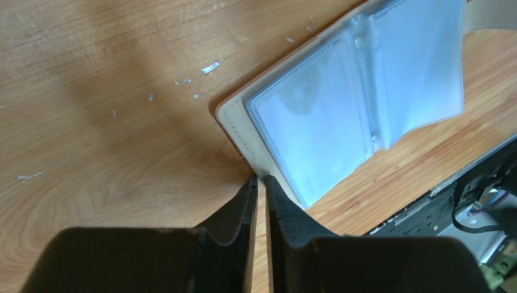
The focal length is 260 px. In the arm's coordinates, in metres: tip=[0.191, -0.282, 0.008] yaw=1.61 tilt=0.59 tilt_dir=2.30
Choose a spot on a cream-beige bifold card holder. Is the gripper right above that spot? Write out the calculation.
Cream-beige bifold card holder: pixel (367, 85)
Where the gripper would land: (258, 176)
Error right in the image: about 0.064 m
Error up in the image: about 0.049 m
Image right, in the arm's axes = (cos(yaw), sin(yaw)) = (cos(1.61), sin(1.61)) = (-0.039, 0.999)
Image up, in the arm's axes = (-sin(yaw), cos(yaw)) = (-0.999, -0.039)
Move = error right * image right + error up * image up = 0.064 * (-0.039, 0.999) + 0.049 * (-0.999, -0.039) = (-0.051, 0.062) m
Goal = tip + move = (0.191, -0.282) + (-0.051, 0.062) = (0.140, -0.220) m
Distance to move = sqrt((-0.051)^2 + 0.062^2) = 0.080 m
Lined up (within 0.02 m)? 0.080 >= 0.02, so no
